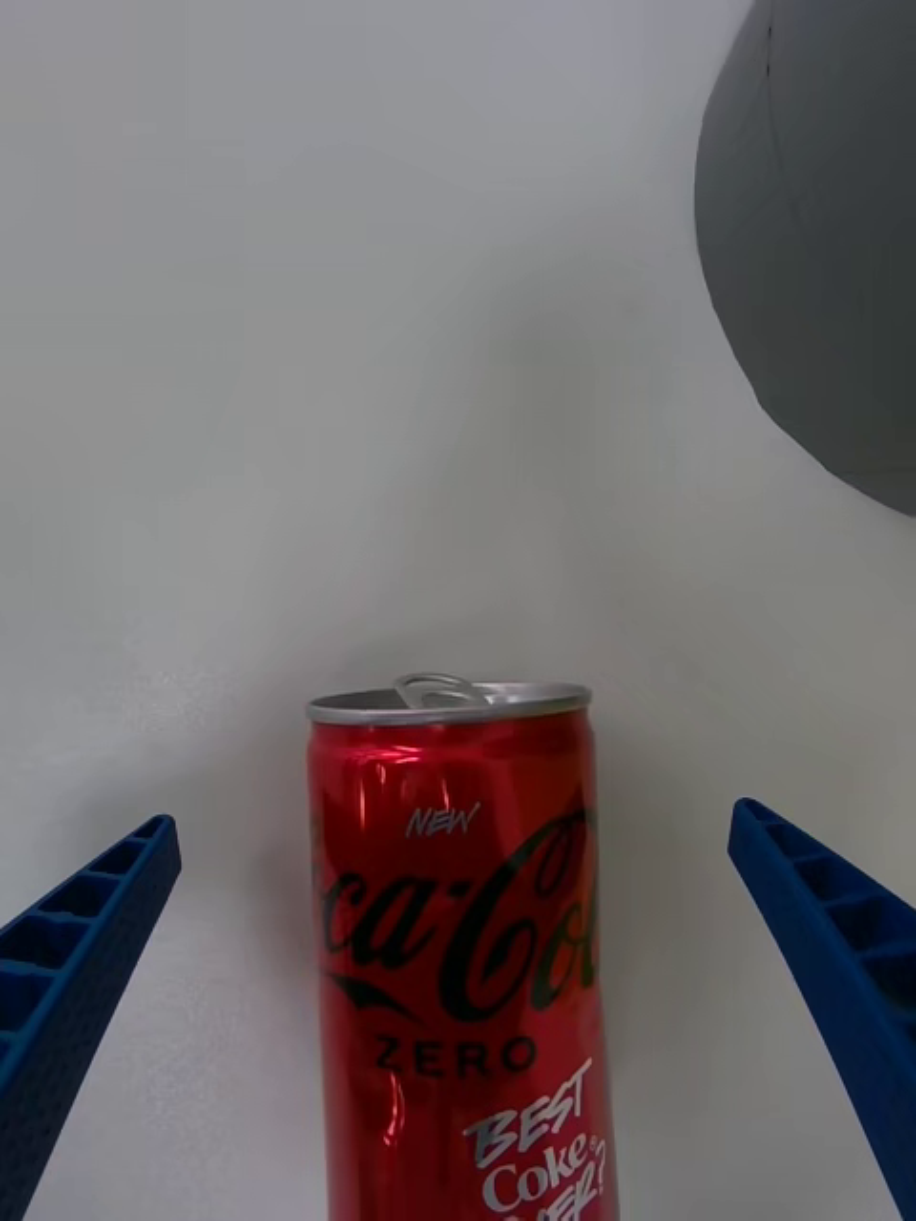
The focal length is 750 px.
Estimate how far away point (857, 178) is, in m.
0.122
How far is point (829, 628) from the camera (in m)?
0.181
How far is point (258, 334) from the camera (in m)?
0.163
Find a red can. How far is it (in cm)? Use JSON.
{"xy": [458, 916], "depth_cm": 11.2}
